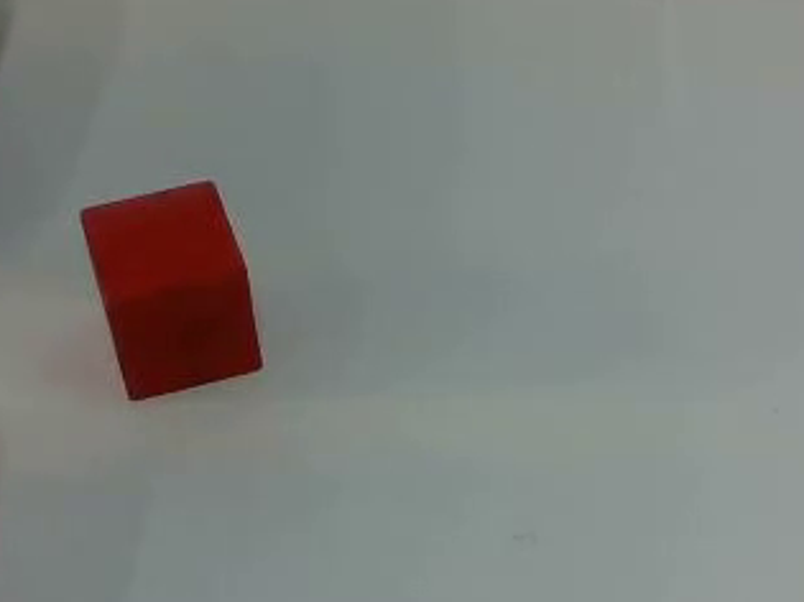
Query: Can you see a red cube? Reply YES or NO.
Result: YES
